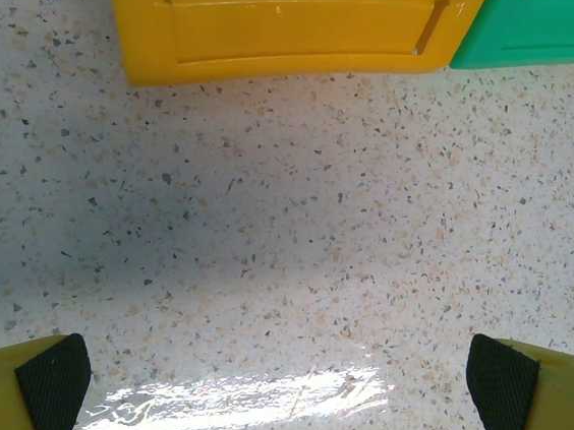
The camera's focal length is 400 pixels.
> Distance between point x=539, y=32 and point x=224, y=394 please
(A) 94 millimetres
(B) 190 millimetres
B
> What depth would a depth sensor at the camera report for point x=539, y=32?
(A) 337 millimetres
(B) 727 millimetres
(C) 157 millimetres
C
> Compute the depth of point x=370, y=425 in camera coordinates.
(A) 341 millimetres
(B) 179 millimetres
B
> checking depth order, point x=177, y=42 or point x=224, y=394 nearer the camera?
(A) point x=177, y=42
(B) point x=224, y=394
A
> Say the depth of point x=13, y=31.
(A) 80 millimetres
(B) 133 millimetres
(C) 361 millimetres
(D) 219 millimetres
B
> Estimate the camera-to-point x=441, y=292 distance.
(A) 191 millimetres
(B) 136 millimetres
A
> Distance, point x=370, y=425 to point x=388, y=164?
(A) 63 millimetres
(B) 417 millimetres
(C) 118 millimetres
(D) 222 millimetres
C
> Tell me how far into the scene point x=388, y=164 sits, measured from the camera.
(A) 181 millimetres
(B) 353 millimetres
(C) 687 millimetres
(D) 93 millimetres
A
